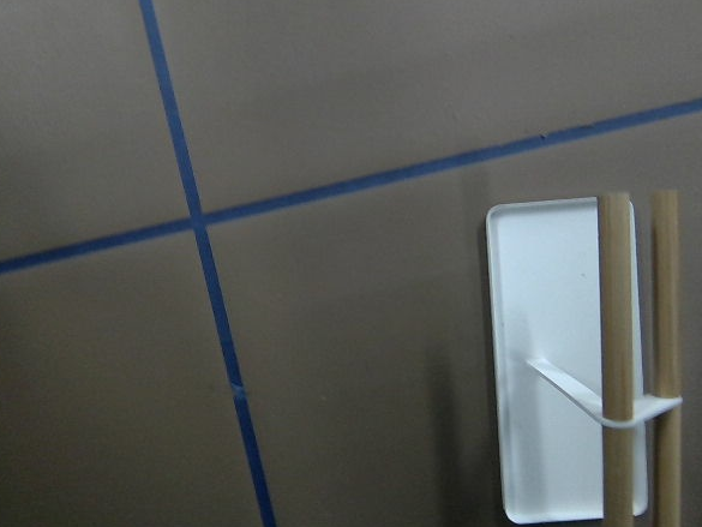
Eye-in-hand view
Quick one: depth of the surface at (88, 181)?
40.4 centimetres
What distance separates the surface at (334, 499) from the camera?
42.4 centimetres
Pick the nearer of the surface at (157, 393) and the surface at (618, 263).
The surface at (618, 263)
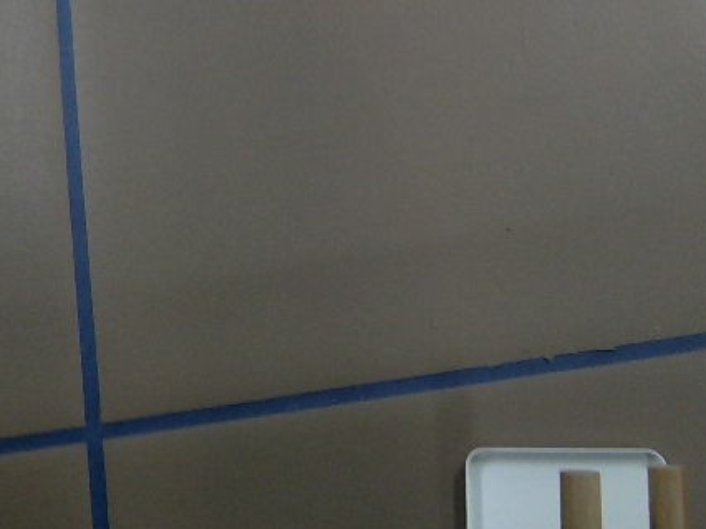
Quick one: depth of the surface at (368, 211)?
46.5 centimetres
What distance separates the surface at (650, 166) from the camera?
45.6 centimetres
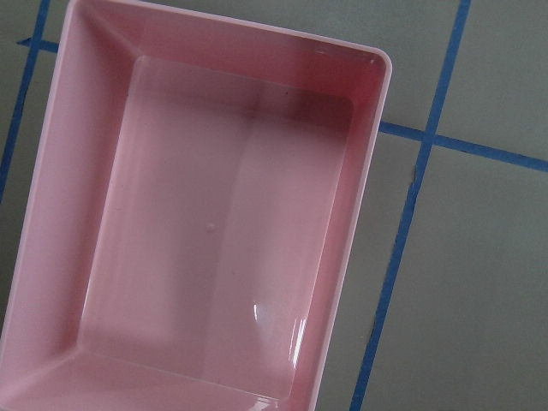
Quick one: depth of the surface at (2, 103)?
40.6 centimetres
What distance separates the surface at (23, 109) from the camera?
40.5 centimetres
